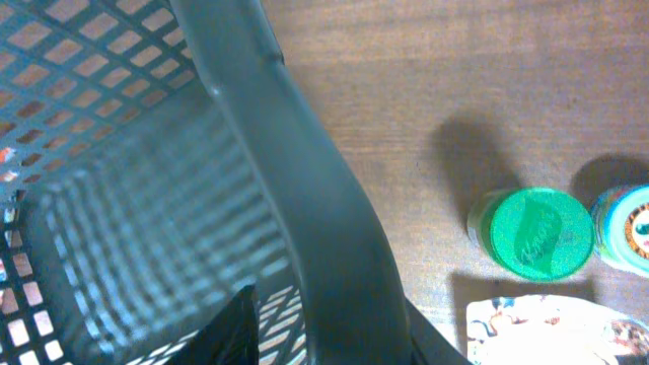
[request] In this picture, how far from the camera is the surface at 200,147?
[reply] 35.2 cm
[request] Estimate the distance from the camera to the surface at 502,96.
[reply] 31.2 cm
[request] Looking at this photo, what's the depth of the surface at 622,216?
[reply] 25.9 cm
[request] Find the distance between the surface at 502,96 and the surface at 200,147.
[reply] 30.8 cm
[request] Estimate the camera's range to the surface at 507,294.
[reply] 30.4 cm
